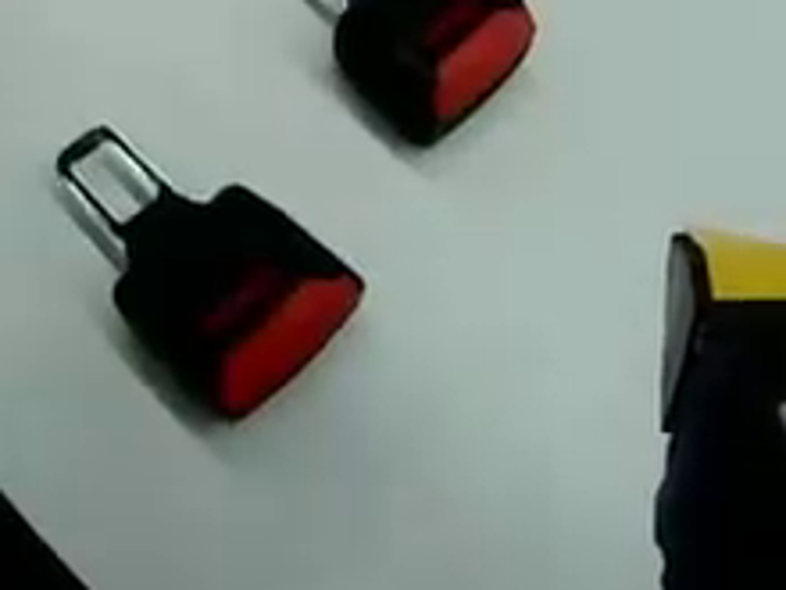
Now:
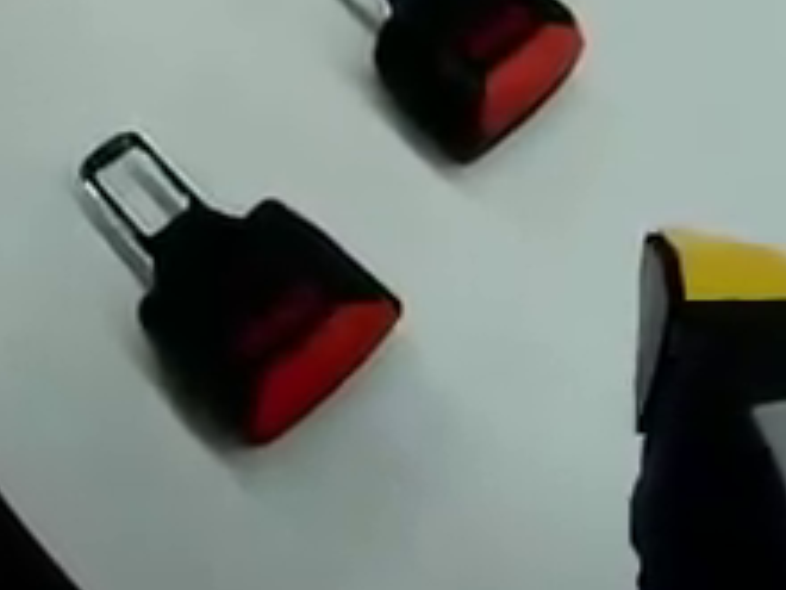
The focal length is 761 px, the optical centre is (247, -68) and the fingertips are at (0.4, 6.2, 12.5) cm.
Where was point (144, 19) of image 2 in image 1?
[113, 20]
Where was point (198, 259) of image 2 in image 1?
[166, 243]
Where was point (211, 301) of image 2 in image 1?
[181, 283]
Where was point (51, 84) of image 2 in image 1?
[27, 84]
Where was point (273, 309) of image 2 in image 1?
[240, 289]
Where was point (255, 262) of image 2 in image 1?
[222, 245]
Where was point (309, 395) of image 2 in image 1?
[278, 371]
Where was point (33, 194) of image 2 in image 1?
[11, 188]
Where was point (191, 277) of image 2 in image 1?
[161, 260]
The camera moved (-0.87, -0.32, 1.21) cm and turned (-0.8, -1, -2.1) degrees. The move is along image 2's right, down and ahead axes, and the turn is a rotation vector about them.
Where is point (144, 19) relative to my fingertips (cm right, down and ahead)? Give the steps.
In image 1: (113, 20)
Lens distortion: too large to triangulate
Estimated depth ~ 24.7 cm
Right of the camera = (x - centre x) * depth / focal length = (144 - 247) * 24.7 / 761 = -3.3 cm
Down from the camera = (y - centre y) * depth / focal length = (19 - (-68)) * 24.7 / 761 = 2.8 cm
From the fingertips = (right, down, depth) - fingertips = (-3.3, 2.8, 24.7) - (0.4, 6.2, 12.5) = (-3.7, -3.4, 12.2) cm
Would closing now pinch that exact spot? no
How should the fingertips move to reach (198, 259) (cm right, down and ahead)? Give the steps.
In image 1: (166, 243)
Lens distortion: noticeable, but triangulation still works here
With the camera's turn undone = (166, 243) rotated by (0.8, 1, 2.1) degrees = (169, 227)
Shift in y = 227 - 259 = -32 px
Pixels from centre = 227 - (-68) = 295 px
Depth = (focal length * move down - pixels from centre * move ahead) / shift = (761 * (-0.32) - 295 * 1.21) / (-32) = (-243.52 - 356.95) / (-32) = -600.47 / (-32) = 18.8 cm
Right of the camera ~ -1.3 cm
Down from the camera ~ 8.6 cm
From the fingertips = (right, down, depth) - fingertips = (-1.3, 8.6, 18.8) - (0.4, 6.2, 12.5) = (-1.7, 2.4, 6.3) cm
Would closing now pinch that exact spot? no
